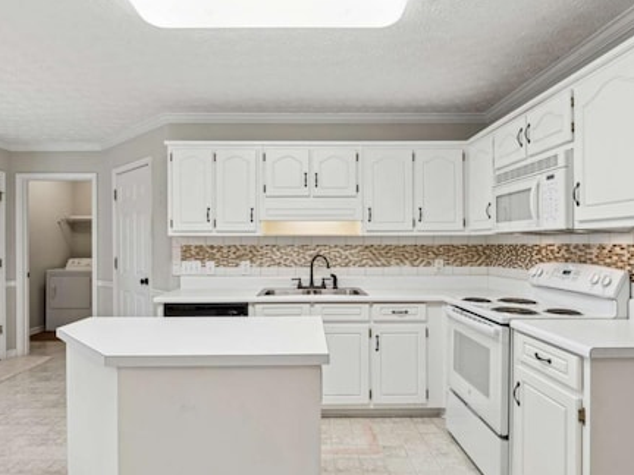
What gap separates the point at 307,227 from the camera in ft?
13.4

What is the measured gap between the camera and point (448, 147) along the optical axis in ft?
12.7

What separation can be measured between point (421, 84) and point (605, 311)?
190 cm

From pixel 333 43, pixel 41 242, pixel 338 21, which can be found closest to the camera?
pixel 338 21

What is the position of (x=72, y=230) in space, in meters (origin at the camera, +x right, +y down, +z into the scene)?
(-3.77, -0.10, 7.34)

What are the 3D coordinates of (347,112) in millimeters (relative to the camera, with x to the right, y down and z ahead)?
(256, -1072, 4090)

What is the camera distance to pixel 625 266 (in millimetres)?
2460

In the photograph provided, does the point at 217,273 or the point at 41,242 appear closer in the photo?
the point at 217,273

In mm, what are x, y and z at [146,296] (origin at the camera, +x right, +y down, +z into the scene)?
(-1660, 577, 4619)

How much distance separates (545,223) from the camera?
102 inches

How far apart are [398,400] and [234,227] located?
1836 mm

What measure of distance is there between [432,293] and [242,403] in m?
2.51

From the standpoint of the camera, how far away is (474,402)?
2791 millimetres

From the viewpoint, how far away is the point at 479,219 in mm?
3639

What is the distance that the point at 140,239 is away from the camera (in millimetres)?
4757

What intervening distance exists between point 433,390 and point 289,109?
2.51 meters

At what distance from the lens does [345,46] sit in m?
2.75

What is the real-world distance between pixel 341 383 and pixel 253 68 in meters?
2.29

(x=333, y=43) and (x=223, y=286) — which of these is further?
(x=223, y=286)

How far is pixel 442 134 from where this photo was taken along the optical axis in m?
4.23

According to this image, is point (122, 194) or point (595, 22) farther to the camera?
point (122, 194)

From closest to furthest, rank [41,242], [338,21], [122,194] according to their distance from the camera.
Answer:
[338,21]
[122,194]
[41,242]

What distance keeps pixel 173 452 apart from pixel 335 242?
8.81 ft
